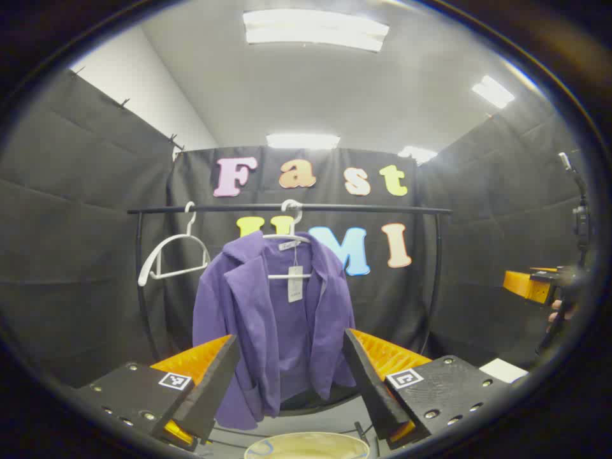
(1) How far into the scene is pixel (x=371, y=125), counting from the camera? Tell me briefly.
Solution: It's about 8.2 ft away.
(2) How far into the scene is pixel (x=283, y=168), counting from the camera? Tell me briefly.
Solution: It's about 4.3 ft away.
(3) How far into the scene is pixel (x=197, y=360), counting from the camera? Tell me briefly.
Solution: It's about 0.3 ft away.
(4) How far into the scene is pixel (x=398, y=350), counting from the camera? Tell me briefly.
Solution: It's about 0.3 ft away.
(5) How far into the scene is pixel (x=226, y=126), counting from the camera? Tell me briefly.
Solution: It's about 8.1 ft away.
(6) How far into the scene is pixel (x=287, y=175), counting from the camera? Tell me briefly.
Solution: It's about 4.2 ft away.
